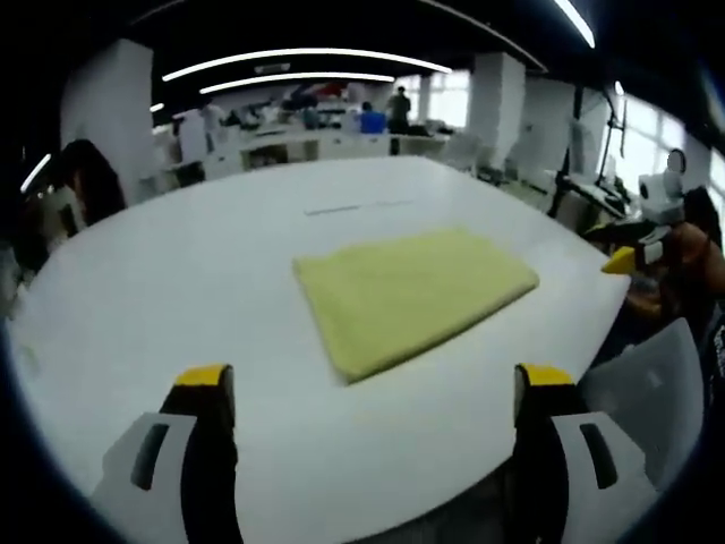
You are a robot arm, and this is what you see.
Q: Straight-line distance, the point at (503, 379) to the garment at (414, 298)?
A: The point at (503, 379) and the garment at (414, 298) sit about 15.9 cm from each other.
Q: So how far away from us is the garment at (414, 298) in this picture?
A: Seen from the camera, the garment at (414, 298) lies at a depth of 32.0 cm.
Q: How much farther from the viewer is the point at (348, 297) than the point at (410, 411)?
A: Compared with the point at (410, 411), the point at (348, 297) is farther from the lens by 12.2 cm.
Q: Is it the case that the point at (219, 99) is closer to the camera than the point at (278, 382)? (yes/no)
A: No.
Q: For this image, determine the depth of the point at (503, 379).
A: The camera is separated from the point at (503, 379) by 21.6 cm.
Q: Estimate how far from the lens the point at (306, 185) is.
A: The picture puts the point at (306, 185) at a depth of 73.0 cm.
